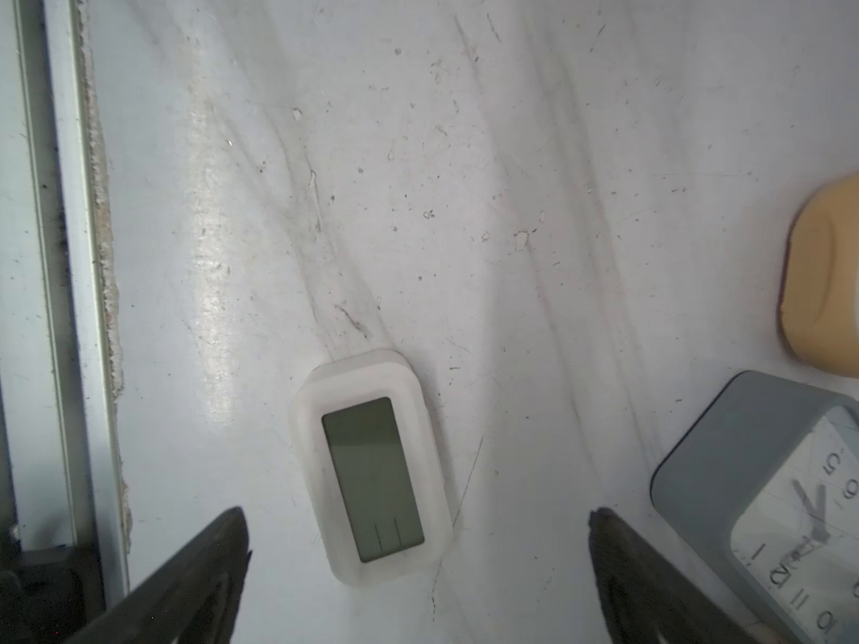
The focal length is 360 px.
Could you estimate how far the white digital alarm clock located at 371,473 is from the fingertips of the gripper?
about 5.4 cm
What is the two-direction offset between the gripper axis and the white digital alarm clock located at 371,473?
2.0 cm left, then 2.8 cm down
